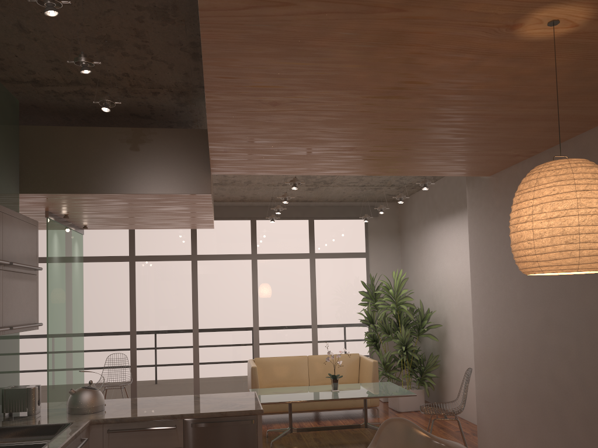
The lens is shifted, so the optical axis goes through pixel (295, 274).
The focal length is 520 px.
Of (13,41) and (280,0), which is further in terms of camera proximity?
(13,41)

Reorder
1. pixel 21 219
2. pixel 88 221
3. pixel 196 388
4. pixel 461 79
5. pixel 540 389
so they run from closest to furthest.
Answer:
1. pixel 461 79
2. pixel 21 219
3. pixel 540 389
4. pixel 88 221
5. pixel 196 388

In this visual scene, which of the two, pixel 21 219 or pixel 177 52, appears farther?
pixel 177 52

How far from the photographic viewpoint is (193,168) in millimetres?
4459

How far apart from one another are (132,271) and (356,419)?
436cm

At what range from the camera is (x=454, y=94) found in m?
2.84

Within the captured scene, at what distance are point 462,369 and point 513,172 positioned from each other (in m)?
3.37

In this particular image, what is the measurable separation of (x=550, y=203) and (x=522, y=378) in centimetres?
289

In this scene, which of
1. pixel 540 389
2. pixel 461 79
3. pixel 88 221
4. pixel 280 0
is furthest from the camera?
pixel 88 221

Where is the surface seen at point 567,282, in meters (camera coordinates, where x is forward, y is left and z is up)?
(3.79, -2.00, -0.06)

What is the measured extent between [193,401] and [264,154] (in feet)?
6.64

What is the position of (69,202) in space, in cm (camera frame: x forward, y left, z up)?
(464, 203, 65)

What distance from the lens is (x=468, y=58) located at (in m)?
2.41

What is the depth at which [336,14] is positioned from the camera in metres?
2.01

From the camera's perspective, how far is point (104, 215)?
5.39 meters

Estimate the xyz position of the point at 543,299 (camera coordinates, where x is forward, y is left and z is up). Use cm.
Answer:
(407, -196, -20)

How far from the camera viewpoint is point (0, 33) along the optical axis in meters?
3.22

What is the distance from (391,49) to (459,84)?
1.93ft

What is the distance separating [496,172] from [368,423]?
3.33 m

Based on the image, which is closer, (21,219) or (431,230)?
(21,219)

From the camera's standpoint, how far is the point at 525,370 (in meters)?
4.34

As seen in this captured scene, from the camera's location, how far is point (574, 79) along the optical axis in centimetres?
269

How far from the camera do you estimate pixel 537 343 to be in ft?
13.7
